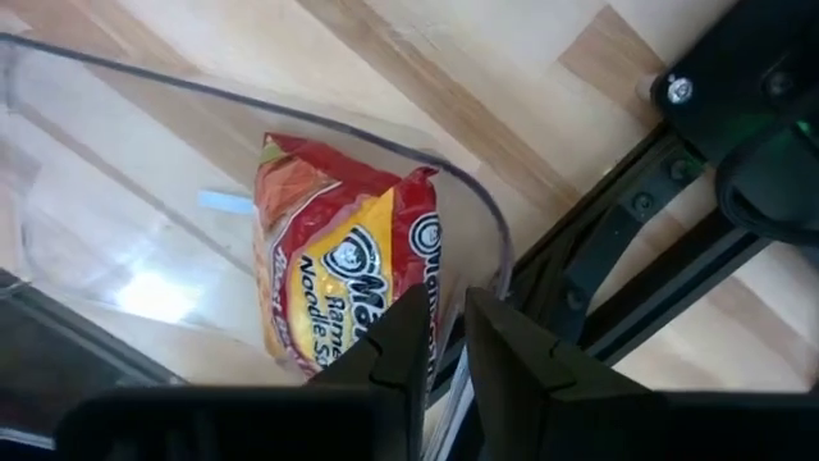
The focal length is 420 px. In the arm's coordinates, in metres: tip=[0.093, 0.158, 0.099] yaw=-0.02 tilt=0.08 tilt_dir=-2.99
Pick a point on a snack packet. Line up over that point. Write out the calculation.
Snack packet: at (348, 229)
Going straight down, the gripper lands at: (447, 188)
Gap right in the image: about -0.035 m
Gap up in the image: about 0.004 m
Image right, in the arm's axes = (cos(yaw), sin(yaw)) = (cos(-0.02), sin(-0.02)) = (1.000, -0.020)
Image up, in the arm's axes = (-sin(yaw), cos(yaw)) = (0.020, 1.000)
Move = gap right * image right + gap up * image up = -0.035 * (1.000, -0.020) + 0.004 * (0.020, 1.000) = (-0.035, 0.005) m
Goal = tip + move = (0.093, 0.158) + (-0.035, 0.005) = (0.058, 0.163) m
Distance to move = sqrt((-0.035)^2 + 0.005^2) = 0.035 m
Lined up already (within 0.02 m)? 0.035 >= 0.02, so no
